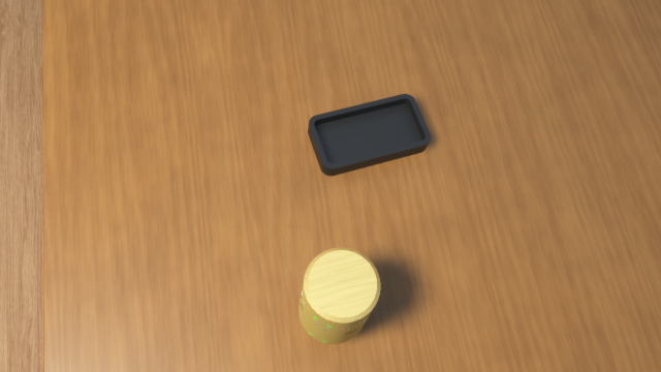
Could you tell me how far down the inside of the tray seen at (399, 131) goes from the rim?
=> About 13 millimetres
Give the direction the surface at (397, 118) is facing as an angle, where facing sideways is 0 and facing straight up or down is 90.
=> About 90°
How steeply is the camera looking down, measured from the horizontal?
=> About 65°
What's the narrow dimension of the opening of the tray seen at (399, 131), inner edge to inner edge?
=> About 62 millimetres
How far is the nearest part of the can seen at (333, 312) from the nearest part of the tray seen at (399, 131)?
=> About 127 millimetres
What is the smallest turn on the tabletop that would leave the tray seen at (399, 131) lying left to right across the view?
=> About 18°
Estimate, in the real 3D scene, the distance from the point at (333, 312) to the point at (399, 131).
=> About 289 millimetres
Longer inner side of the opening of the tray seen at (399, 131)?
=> About 126 millimetres
